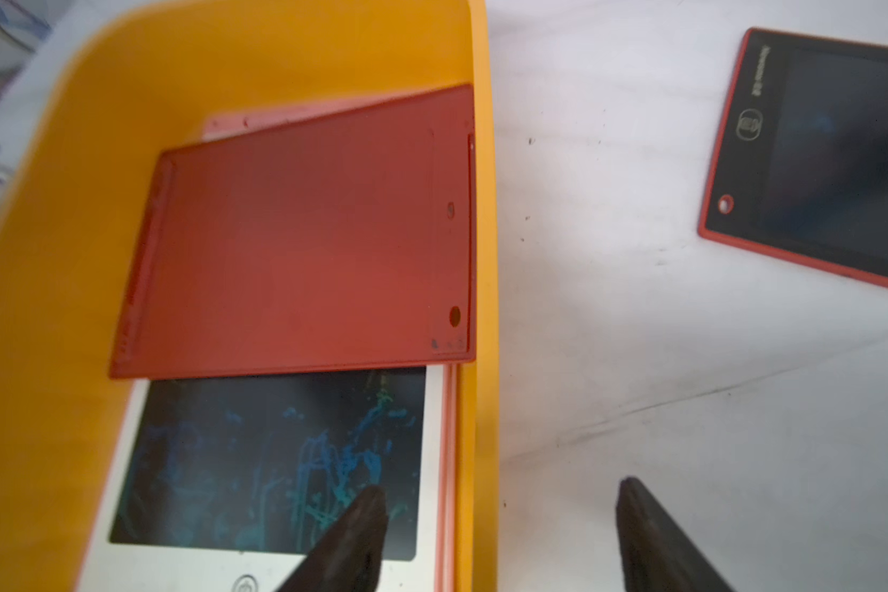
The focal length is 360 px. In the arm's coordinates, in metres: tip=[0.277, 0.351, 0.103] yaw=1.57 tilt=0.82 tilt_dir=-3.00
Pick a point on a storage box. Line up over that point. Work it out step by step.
Storage box: pixel (190, 61)
Spot straight below the gripper: (502, 508)
Error right in the image ≈ -0.199 m
Error up in the image ≈ 0.223 m
Image right, in the arm's axes = (cos(yaw), sin(yaw)) = (cos(1.57), sin(1.57)) = (0.001, 1.000)
Image up, in the arm's axes = (-sin(yaw), cos(yaw)) = (-1.000, 0.001)
Move = error right × image right + error up × image up = -0.199 × (0.001, 1.000) + 0.223 × (-1.000, 0.001) = (-0.223, -0.199) m
Target = tip + move = (0.277, 0.351) + (-0.223, -0.199) = (0.054, 0.152) m
Length of the move = √((-0.223)² + (-0.199)²) = 0.299 m
Lined up before the move (within 0.02 m)? 0.299 ≥ 0.02, so no
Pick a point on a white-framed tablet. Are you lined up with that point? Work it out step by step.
White-framed tablet: pixel (243, 463)
Spot straight below the gripper: (502, 508)
Error right in the image ≈ -0.136 m
Error up in the image ≈ 0.007 m
Image right, in the arm's axes = (cos(yaw), sin(yaw)) = (cos(1.57), sin(1.57)) = (0.001, 1.000)
Image up, in the arm's axes = (-sin(yaw), cos(yaw)) = (-1.000, 0.001)
Move = error right × image right + error up × image up = -0.136 × (0.001, 1.000) + 0.007 × (-1.000, 0.001) = (-0.007, -0.136) m
Target = tip + move = (0.277, 0.351) + (-0.007, -0.136) = (0.270, 0.215) m
Length of the move = √((-0.007)² + (-0.136)²) = 0.136 m
Lined up (within 0.02 m)? 0.136 ≥ 0.02, so no
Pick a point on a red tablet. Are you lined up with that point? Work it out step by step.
Red tablet: pixel (866, 174)
Spot straight below the gripper: (502, 508)
Error right in the image ≈ 0.187 m
Error up in the image ≈ 0.145 m
Image right, in the arm's axes = (cos(yaw), sin(yaw)) = (cos(1.57), sin(1.57)) = (0.001, 1.000)
Image up, in the arm's axes = (-sin(yaw), cos(yaw)) = (-1.000, 0.001)
Move = error right × image right + error up × image up = 0.187 × (0.001, 1.000) + 0.145 × (-1.000, 0.001) = (-0.145, 0.187) m
Target = tip + move = (0.277, 0.351) + (-0.145, 0.187) = (0.132, 0.538) m
Length of the move = √((-0.145)² + 0.187²) = 0.237 m
Lined up (within 0.02 m)? 0.237 ≥ 0.02, so no
